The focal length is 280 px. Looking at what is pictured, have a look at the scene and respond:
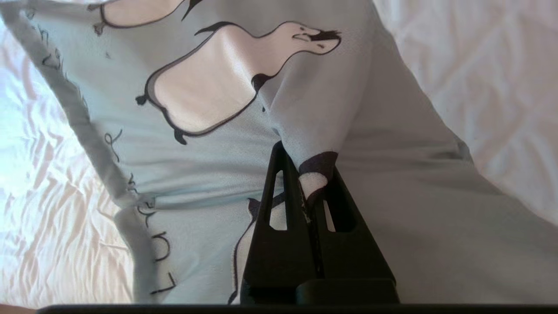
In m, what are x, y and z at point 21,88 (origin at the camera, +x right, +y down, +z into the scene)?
(-0.823, -0.228, 0.899)

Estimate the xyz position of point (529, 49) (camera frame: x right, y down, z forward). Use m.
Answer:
(0.361, -0.159, 0.400)

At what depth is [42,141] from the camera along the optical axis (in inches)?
31.58

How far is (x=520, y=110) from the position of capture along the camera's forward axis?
387 millimetres

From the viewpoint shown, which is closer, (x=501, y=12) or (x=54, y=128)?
(x=501, y=12)

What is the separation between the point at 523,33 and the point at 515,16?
31 mm

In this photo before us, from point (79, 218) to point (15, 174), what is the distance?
0.32m

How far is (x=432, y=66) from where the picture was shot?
44.5cm

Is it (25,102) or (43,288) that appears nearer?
(43,288)

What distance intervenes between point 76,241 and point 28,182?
0.28m

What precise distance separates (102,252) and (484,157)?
0.76 metres

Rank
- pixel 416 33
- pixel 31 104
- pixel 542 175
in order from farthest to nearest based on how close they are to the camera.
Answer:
pixel 31 104, pixel 416 33, pixel 542 175

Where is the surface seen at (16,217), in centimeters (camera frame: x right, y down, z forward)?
(-71.9, 16.0, 77.2)

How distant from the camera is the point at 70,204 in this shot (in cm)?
70.8

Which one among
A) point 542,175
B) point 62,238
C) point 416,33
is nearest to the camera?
point 542,175

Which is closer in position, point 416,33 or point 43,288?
point 416,33

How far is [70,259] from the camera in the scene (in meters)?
0.67

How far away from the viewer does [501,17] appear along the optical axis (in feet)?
1.39

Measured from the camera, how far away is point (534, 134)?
14.76 inches

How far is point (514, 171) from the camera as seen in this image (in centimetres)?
37.4

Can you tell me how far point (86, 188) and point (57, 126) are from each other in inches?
9.34

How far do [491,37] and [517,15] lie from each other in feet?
0.15

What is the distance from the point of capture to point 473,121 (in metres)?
0.41
